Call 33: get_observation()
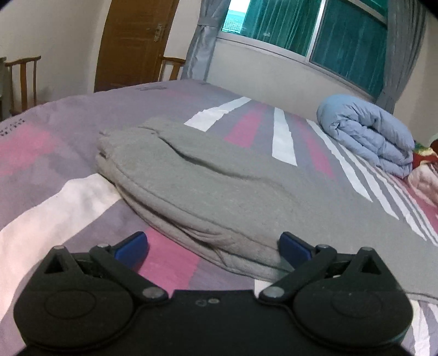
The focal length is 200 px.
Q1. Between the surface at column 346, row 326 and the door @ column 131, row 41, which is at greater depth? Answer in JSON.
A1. {"estimate": "door @ column 131, row 41"}

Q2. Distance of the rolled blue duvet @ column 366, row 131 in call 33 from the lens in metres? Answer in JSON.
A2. {"estimate_m": 0.716}

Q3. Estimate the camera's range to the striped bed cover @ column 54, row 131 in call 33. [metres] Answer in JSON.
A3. {"estimate_m": 0.249}

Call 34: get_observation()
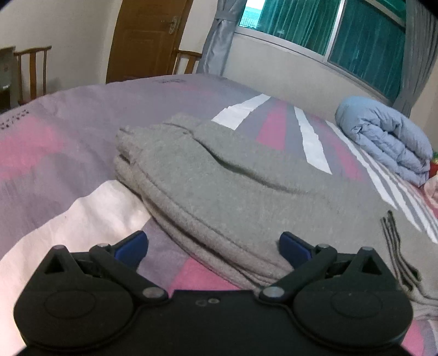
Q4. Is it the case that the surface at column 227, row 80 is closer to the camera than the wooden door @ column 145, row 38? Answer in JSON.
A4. {"estimate": true}

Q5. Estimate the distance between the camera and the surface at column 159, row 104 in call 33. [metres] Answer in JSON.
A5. {"estimate_m": 0.493}

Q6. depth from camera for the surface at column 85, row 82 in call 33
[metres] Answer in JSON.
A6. {"estimate_m": 1.635}

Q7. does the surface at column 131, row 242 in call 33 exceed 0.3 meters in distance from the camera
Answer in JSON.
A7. {"estimate": false}

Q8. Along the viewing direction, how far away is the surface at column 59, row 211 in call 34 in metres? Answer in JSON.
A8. {"estimate_m": 0.121}

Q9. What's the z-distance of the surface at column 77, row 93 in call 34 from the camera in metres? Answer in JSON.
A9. {"estimate_m": 0.316}

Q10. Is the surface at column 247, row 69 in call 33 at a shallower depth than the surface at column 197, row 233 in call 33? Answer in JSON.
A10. {"estimate": false}

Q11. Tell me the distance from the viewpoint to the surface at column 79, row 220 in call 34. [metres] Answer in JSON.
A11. {"estimate_m": 0.124}

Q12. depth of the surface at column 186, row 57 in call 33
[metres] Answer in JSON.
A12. {"estimate_m": 1.459}

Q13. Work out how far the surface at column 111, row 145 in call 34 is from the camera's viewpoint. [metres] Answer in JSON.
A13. {"estimate_m": 0.214}

